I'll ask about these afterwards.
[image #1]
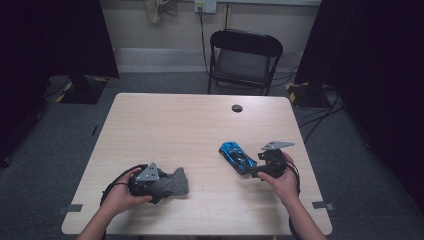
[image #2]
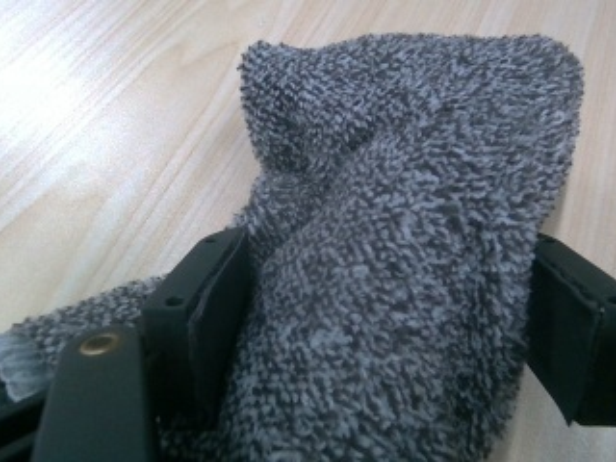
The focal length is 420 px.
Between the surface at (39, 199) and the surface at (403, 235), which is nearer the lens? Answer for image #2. The closer one is the surface at (403, 235).
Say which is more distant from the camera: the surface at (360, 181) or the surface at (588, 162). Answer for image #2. The surface at (588, 162), it's more distant.
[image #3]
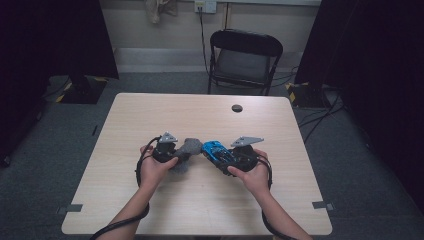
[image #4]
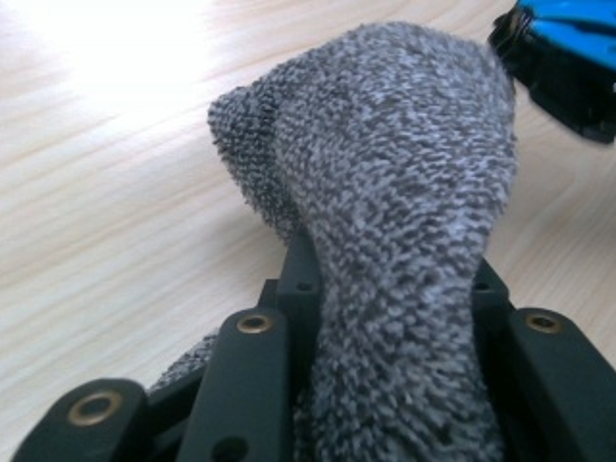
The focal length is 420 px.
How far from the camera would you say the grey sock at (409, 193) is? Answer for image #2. That's 7.5 centimetres.
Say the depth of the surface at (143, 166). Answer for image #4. 16.2 centimetres from the camera.
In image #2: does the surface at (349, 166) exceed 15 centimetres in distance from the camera nope
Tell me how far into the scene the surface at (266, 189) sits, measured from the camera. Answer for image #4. It's 10.0 centimetres away.
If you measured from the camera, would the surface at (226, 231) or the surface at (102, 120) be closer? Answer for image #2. The surface at (226, 231) is the nearer one.
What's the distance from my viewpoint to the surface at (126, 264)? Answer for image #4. About 14.1 centimetres from the camera.
